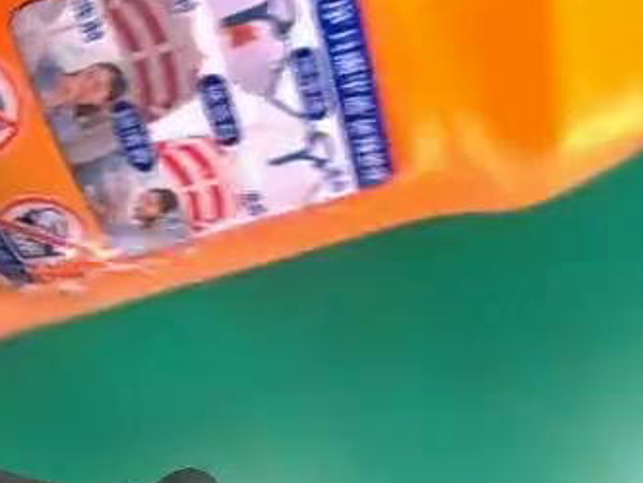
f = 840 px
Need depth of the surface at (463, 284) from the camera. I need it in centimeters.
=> 23.3 centimetres
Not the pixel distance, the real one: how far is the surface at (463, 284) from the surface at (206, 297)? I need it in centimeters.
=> 7.1 centimetres
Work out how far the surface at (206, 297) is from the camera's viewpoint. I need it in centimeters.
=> 23.0 centimetres
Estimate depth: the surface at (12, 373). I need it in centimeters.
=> 23.9 centimetres
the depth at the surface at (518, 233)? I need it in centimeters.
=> 22.5 centimetres
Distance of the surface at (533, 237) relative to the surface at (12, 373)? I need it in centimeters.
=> 15.2 centimetres
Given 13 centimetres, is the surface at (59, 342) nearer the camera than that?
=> nope
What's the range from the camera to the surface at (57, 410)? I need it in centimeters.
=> 25.0 centimetres
